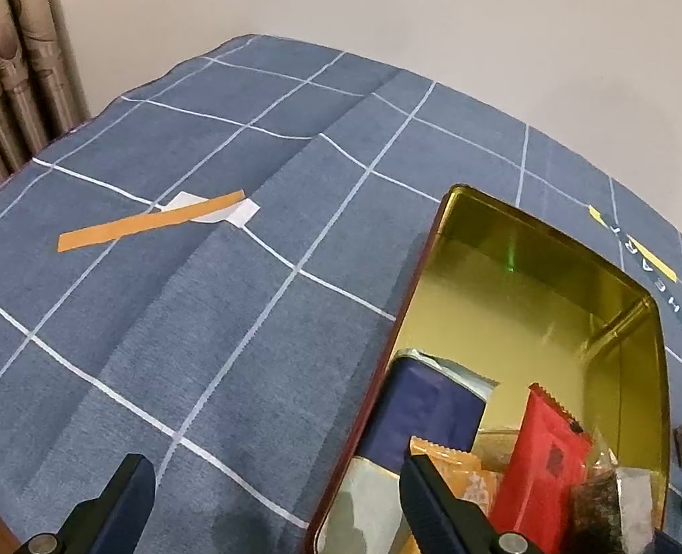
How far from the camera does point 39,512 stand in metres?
0.133

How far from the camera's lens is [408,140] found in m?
0.379

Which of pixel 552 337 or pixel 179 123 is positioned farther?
pixel 179 123

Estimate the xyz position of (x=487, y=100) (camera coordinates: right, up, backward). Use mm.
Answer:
(192, 231, -477)

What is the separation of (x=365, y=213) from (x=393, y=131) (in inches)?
5.25

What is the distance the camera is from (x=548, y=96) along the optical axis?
0.432 m

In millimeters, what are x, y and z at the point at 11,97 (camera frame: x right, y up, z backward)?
(-653, 426, -606)

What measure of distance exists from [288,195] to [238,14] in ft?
1.436

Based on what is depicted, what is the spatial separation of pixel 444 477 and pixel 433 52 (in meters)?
0.491

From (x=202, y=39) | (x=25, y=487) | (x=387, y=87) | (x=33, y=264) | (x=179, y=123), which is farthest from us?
(x=202, y=39)

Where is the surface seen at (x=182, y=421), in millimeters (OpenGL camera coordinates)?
(-73, -66, -174)

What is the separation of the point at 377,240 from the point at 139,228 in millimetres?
164

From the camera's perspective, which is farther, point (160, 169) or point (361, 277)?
point (160, 169)

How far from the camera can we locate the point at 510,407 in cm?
21.9

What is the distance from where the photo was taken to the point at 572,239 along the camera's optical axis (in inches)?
9.82

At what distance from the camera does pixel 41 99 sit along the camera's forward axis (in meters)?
0.693

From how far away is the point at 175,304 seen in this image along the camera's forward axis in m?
0.210

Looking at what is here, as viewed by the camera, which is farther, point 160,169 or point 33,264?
point 160,169

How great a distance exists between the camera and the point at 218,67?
0.440 meters

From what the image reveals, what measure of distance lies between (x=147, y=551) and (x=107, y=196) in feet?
0.822

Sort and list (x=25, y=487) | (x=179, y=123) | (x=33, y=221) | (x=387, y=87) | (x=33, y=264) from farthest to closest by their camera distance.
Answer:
(x=387, y=87) > (x=179, y=123) > (x=33, y=221) > (x=33, y=264) > (x=25, y=487)

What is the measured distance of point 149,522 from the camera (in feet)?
0.476

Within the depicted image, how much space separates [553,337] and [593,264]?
0.196ft
